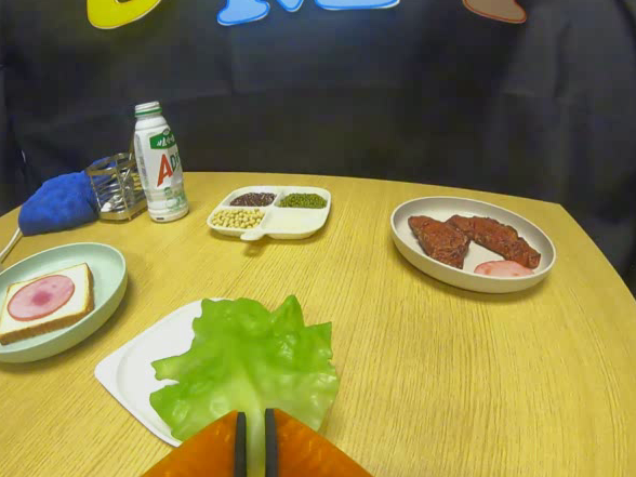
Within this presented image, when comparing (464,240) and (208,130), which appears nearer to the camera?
(464,240)

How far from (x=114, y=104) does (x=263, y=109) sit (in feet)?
1.32

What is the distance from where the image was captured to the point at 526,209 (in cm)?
55.3

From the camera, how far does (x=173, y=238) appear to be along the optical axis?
0.46 meters

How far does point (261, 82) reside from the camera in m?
0.64

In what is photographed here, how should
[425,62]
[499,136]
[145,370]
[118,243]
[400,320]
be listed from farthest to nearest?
[499,136]
[425,62]
[118,243]
[400,320]
[145,370]

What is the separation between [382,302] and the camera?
0.33 meters

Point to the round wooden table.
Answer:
[477,392]

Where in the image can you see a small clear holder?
(116, 185)

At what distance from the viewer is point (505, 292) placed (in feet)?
1.09

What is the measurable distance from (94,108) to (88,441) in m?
0.90

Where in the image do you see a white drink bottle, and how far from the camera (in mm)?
(159, 163), 466 mm

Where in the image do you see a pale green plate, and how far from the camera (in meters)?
(103,278), 0.343 meters

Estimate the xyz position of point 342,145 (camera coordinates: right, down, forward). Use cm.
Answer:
(5.2, -21.0, 67.7)

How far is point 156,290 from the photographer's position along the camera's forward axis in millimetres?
347

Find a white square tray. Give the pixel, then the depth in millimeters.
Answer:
[135,370], 228 millimeters

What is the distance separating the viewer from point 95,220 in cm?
52.4

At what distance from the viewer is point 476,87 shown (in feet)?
1.84

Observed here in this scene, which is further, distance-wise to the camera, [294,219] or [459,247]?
[294,219]

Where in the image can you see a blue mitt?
[57, 202]

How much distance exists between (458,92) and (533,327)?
49.8 centimetres

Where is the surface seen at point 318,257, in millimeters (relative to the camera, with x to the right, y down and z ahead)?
(1, 26, 411)

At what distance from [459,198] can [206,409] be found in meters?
0.47
